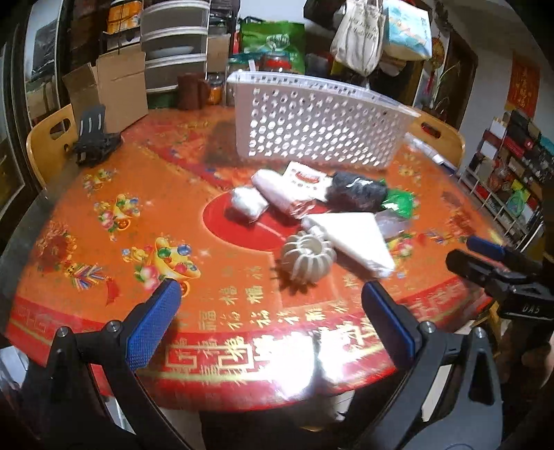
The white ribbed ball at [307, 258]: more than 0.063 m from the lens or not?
Yes
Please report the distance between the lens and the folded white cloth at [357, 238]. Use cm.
18.5
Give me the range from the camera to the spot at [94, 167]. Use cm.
28.3
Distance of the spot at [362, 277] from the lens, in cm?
18.3
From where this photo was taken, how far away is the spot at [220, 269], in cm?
17.8
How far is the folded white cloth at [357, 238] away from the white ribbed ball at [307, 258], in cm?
6.3
